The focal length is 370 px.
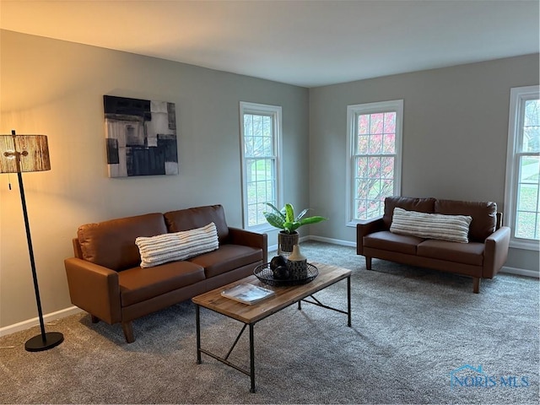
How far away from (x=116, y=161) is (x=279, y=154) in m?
2.46

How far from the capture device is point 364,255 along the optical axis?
4.52m

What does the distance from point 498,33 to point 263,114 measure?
2.88 meters

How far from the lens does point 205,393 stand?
224 centimetres

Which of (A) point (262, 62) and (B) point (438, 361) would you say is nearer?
(B) point (438, 361)

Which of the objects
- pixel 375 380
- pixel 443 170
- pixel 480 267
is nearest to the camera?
pixel 375 380

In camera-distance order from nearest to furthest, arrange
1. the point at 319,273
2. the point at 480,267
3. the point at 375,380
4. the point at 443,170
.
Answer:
the point at 375,380 → the point at 319,273 → the point at 480,267 → the point at 443,170

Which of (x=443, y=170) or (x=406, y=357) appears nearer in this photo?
(x=406, y=357)

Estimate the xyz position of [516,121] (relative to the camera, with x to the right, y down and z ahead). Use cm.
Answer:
(272, -89, 414)

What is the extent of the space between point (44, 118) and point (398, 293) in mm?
3638

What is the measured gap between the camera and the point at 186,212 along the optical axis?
3.97m

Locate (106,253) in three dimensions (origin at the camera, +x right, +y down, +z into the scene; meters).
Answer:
(-1.39, 0.44, 3.20)

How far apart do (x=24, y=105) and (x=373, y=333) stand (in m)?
3.35

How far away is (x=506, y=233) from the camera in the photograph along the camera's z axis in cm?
396

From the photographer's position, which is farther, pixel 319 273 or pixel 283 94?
pixel 283 94

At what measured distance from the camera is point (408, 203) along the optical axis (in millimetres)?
4652

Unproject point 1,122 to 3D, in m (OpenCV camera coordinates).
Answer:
(-2.13, -0.63, 2.96)

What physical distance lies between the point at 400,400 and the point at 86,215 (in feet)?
9.75

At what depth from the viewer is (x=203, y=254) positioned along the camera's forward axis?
12.0ft

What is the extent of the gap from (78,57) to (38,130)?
2.47 ft

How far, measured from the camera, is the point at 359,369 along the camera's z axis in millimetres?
2449

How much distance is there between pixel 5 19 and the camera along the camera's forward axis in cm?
271

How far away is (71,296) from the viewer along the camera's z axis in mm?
3199
